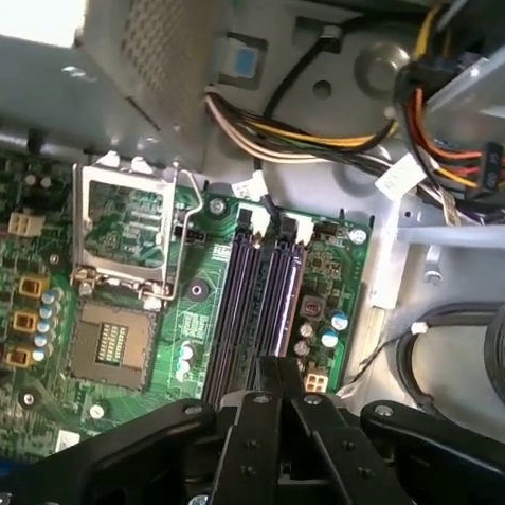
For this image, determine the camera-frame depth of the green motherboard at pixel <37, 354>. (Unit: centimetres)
approx. 20.7 cm

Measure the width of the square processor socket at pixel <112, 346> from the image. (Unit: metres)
approx. 0.040 m

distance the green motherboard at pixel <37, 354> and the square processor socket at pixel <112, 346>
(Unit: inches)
approx. 1.4 in

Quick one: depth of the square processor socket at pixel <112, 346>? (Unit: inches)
approx. 8.4 in

